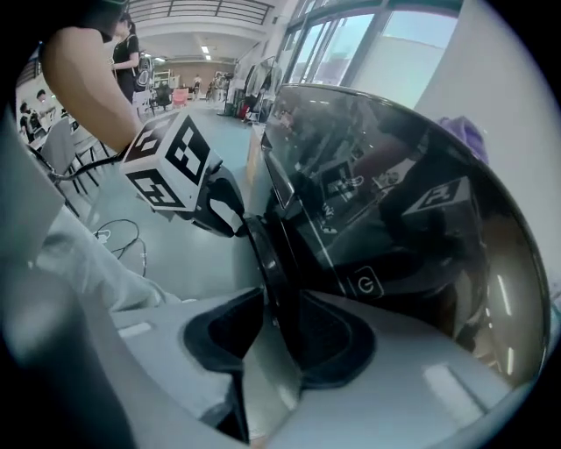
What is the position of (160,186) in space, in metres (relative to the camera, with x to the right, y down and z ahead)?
(-0.109, -0.035, 0.093)

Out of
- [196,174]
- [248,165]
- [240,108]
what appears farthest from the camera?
[240,108]

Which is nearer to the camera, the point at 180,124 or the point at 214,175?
the point at 180,124

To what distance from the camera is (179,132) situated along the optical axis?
0.290ft

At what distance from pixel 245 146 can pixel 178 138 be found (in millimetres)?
2148

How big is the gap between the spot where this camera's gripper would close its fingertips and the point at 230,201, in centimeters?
19.0

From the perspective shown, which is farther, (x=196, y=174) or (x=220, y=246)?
(x=220, y=246)

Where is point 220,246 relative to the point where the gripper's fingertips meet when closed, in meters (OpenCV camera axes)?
(-0.408, 0.093, 0.741)

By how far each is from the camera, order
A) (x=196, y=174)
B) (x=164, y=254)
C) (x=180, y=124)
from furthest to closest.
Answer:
(x=164, y=254) > (x=196, y=174) > (x=180, y=124)

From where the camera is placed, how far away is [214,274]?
0.732 meters

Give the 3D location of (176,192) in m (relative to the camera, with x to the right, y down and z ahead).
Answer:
(-0.097, -0.030, 0.102)

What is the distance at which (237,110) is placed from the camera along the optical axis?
2.759 metres

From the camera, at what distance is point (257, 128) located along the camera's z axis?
1.088 meters

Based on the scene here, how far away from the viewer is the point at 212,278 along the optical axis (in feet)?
2.345

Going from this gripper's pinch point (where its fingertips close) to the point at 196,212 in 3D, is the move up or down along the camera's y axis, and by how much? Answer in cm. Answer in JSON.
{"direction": "up", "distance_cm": 7.0}

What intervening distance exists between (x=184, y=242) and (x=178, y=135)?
3.007 feet

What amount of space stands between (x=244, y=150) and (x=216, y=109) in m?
3.206

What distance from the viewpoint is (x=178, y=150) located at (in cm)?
9.3

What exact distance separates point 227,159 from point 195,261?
131.7 centimetres

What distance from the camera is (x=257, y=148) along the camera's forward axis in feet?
3.239

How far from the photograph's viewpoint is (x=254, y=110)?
216.8cm

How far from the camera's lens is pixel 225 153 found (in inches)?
61.62

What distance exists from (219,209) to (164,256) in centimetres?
54.4

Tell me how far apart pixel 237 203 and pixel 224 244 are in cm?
71.5

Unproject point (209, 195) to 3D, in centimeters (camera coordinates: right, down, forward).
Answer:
(-10.9, -4.4, 18.2)

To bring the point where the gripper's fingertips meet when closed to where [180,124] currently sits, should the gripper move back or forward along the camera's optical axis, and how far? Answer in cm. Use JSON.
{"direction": "back", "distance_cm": 2.0}

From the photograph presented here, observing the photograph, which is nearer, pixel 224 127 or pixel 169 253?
pixel 169 253
